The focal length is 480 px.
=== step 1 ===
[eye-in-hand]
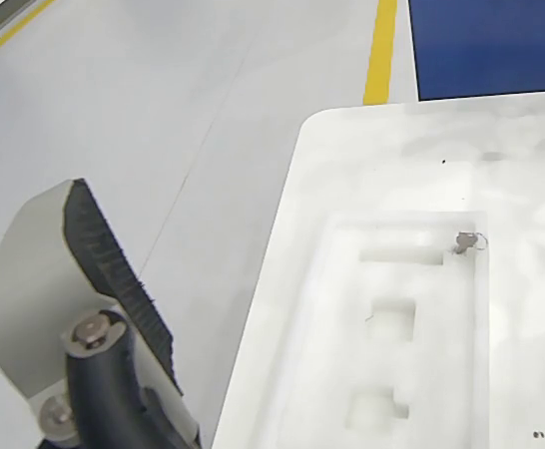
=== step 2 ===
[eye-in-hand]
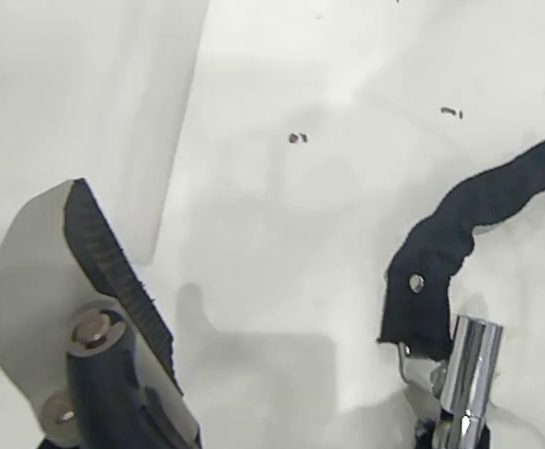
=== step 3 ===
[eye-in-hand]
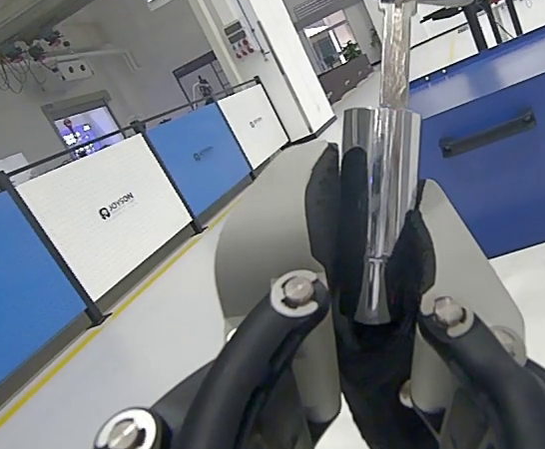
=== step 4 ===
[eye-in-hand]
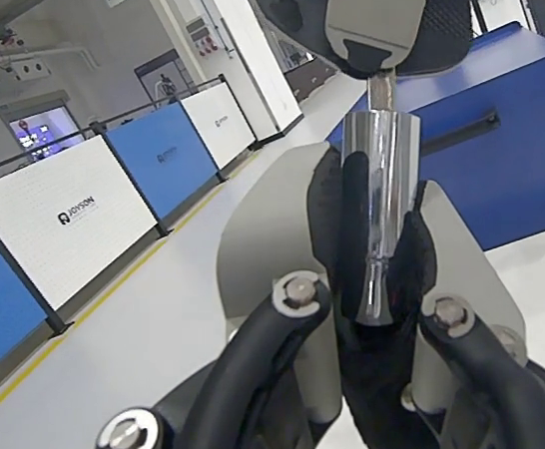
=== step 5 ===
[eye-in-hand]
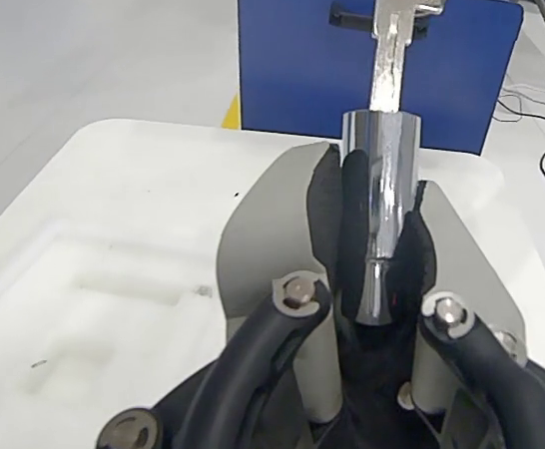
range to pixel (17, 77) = 214.4cm
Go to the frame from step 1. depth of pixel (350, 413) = 44.3cm
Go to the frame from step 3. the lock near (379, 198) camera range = 10.8cm
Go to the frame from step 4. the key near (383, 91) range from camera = 11.9cm
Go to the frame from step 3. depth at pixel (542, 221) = 65.1cm
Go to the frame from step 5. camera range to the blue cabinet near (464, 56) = 64.4cm
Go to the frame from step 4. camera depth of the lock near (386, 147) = 11.1cm
